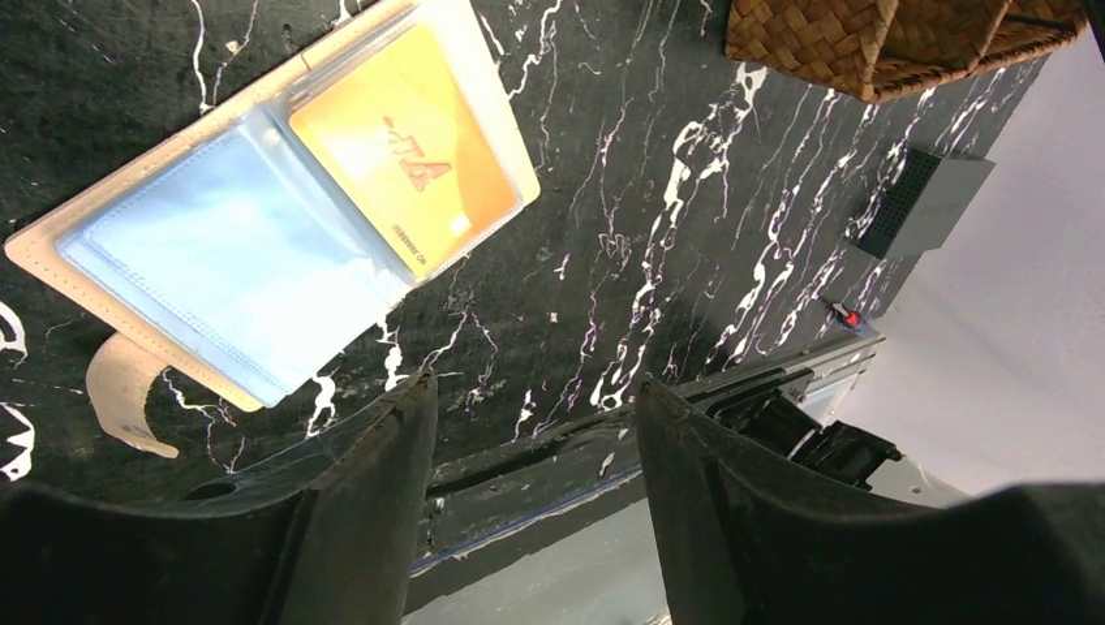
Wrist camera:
the thin orange-yellow plastic credit card how wide
Answer in metres. Tell me briefly.

0.054 meters or so.

The tan bifold card holder at [351, 172] is how far from the thin orange-yellow plastic credit card at [388, 130]? Answer in metres. Tell me briefly.

~0.019 meters

Quick one: depth of the tan bifold card holder? Answer in metres. Tell me briefly.

It's roughly 0.194 meters from the lens.

What is the distance between the camera and the woven basket at [789, 29]? Answer in metres. Tell me briefly.

The camera is 0.252 meters from the woven basket at [789, 29].

